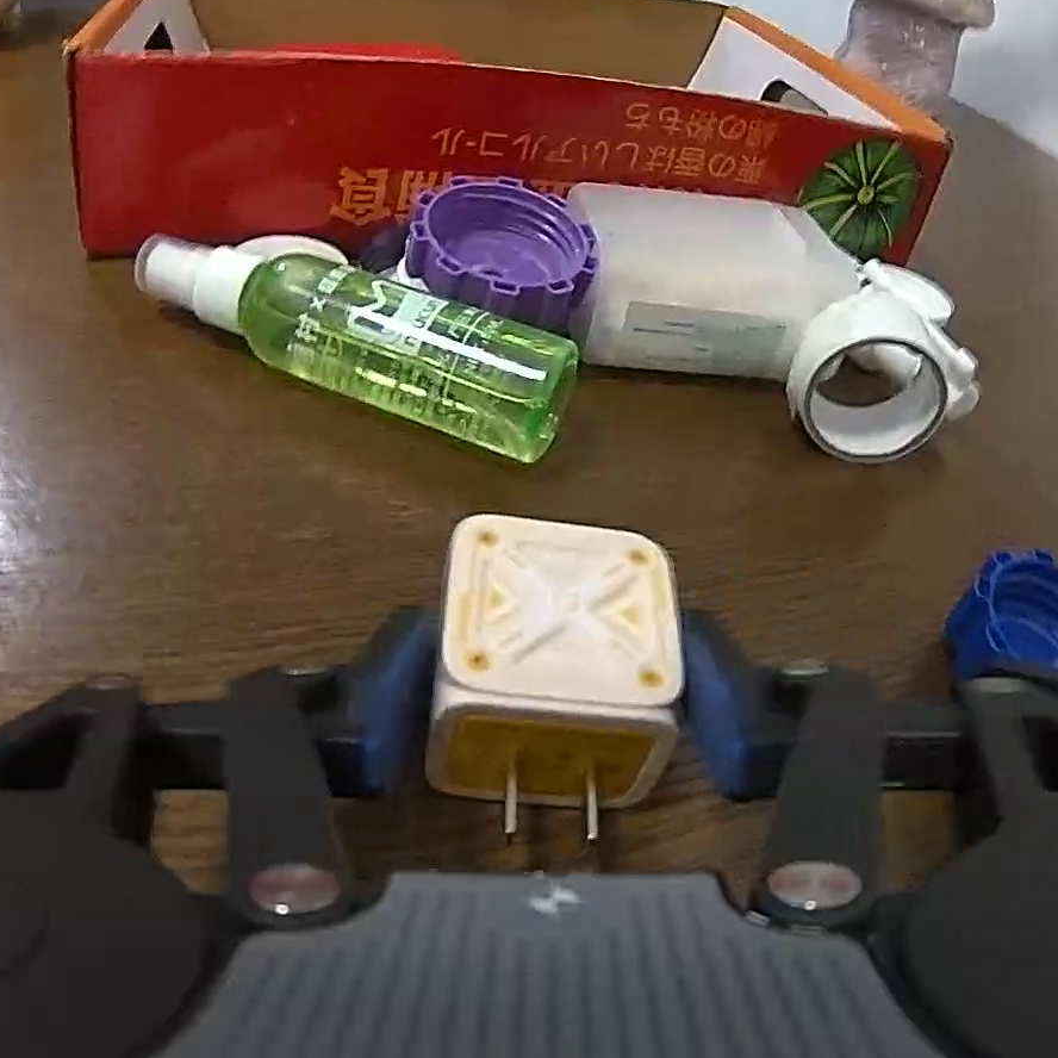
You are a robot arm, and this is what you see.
> right or left: where does the green plastic spray bottle have to go to get to the cardboard box at <221, 122>?
left
> To get the green plastic spray bottle onto the cardboard box at <221, 122>, is the required image direction down or up?
up
> Is the green plastic spray bottle narrow enough for a 0.043 meters grip? True or false?
true
